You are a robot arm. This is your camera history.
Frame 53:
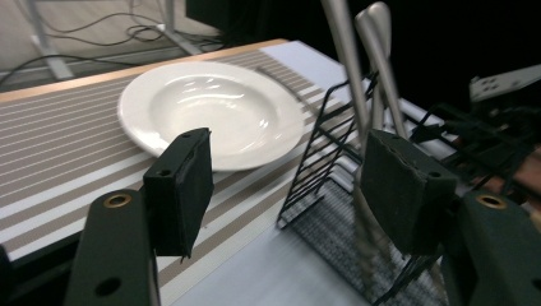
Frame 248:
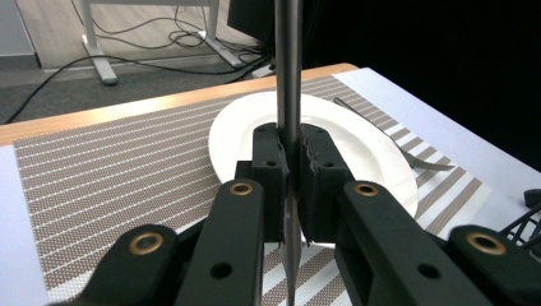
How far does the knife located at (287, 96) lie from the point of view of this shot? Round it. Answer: I'd estimate 10 centimetres.
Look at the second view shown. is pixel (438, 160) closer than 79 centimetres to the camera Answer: yep
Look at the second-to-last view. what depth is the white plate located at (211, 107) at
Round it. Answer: The depth is 37 centimetres.
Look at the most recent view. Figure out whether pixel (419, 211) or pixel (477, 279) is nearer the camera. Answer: The nearer one is pixel (477, 279).
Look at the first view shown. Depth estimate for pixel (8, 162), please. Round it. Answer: The camera is 26 centimetres from pixel (8, 162).
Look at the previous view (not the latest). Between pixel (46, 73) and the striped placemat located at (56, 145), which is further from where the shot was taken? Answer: Pixel (46, 73), it's more distant.
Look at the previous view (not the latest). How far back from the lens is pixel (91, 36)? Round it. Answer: 179 centimetres or so.
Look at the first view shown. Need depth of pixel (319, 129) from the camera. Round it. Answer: Roughly 19 centimetres.
